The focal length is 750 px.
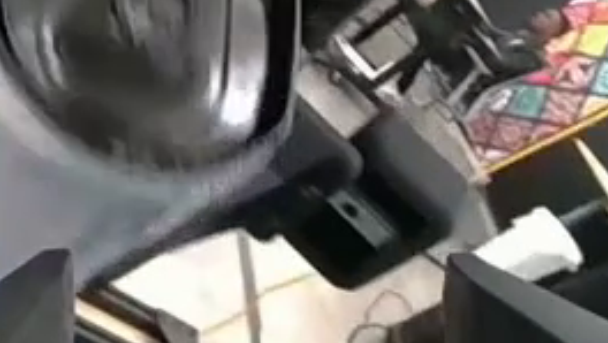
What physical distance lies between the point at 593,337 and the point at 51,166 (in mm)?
77

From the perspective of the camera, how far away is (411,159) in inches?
9.22

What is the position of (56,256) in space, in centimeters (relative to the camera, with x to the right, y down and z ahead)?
(-3.3, 1.2, 9.8)

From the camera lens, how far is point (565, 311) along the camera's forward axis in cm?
8.8

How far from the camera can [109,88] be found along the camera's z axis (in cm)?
11.8

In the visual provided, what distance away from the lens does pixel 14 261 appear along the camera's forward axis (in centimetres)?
13.9

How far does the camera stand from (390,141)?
231 millimetres

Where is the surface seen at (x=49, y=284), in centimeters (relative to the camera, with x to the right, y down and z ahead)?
(-3.1, 1.4, 8.7)

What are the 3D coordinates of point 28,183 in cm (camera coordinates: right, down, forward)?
(-4.5, 0.2, 11.7)

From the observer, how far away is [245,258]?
2.838 meters

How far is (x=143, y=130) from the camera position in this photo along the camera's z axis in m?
0.118

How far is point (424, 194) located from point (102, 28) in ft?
0.426

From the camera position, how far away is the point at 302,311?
2989 millimetres

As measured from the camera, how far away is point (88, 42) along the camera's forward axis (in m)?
0.119
